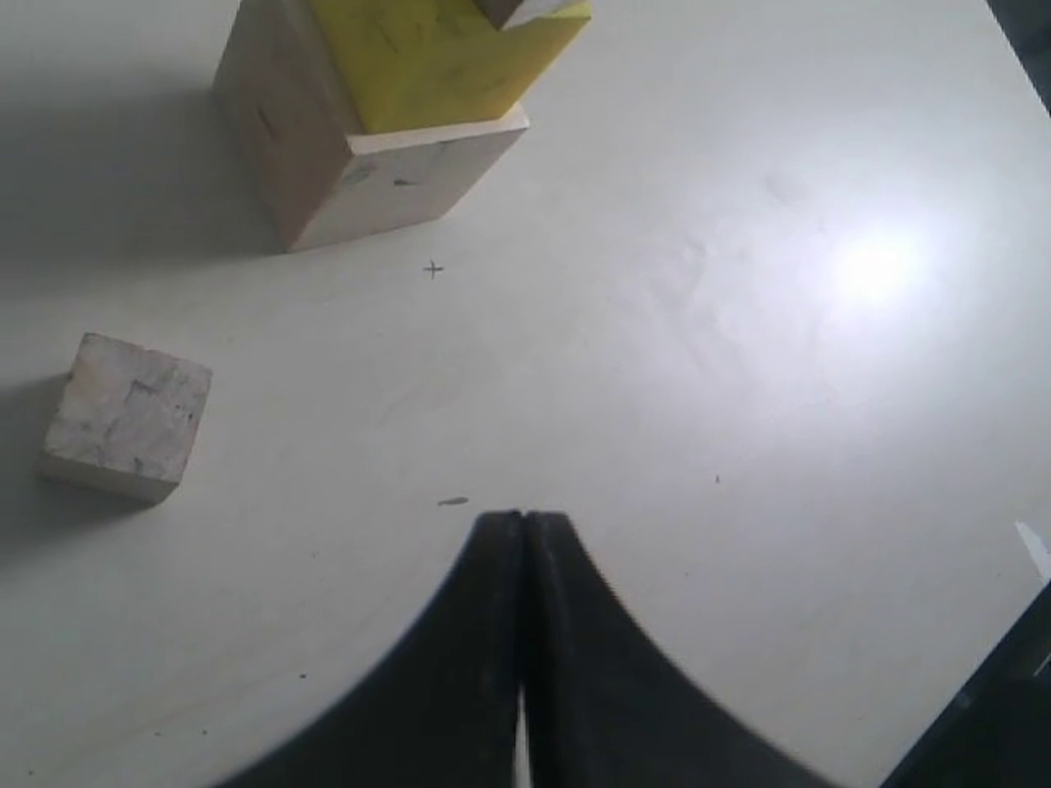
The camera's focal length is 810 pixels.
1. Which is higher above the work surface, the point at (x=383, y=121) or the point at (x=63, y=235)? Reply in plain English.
The point at (x=383, y=121) is higher.
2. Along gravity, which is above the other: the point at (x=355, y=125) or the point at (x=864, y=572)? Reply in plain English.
It's the point at (x=355, y=125).
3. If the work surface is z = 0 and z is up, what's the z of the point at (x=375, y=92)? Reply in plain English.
Its height is 9.4 cm.
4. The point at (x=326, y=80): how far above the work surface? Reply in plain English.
Its height is 8.0 cm.
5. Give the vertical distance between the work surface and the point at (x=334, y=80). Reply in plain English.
Its height is 8.0 cm.
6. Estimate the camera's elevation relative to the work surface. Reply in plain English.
It's 30.2 cm up.
